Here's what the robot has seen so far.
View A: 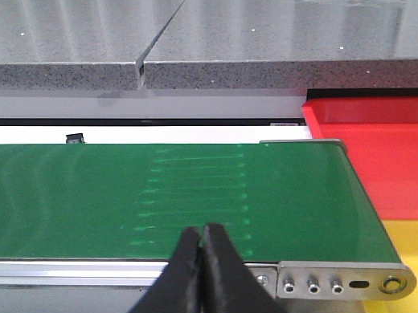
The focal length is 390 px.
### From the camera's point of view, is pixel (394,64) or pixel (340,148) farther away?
pixel (394,64)

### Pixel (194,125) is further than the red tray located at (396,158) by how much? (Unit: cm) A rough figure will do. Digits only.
10

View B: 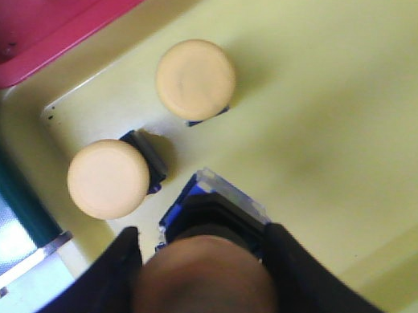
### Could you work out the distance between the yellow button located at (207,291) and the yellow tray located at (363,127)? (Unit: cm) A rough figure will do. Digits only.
21

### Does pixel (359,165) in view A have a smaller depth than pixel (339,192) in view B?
no

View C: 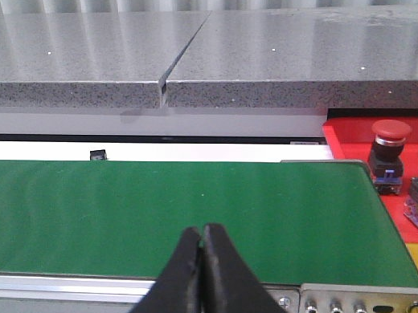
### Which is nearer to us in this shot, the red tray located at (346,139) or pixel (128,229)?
pixel (128,229)

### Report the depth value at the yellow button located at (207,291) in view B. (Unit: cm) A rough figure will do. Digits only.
9

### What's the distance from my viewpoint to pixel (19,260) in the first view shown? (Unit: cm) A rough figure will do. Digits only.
25

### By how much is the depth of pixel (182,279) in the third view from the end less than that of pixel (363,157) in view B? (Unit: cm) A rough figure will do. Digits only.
18

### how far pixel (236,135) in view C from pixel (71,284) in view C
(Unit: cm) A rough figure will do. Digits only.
36

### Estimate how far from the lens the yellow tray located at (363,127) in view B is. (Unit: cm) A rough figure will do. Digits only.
26

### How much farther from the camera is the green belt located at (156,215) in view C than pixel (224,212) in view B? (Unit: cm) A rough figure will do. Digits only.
18

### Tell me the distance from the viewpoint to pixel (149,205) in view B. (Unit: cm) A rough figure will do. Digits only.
27

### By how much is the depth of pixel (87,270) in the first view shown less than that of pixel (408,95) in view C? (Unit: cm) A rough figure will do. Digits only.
25

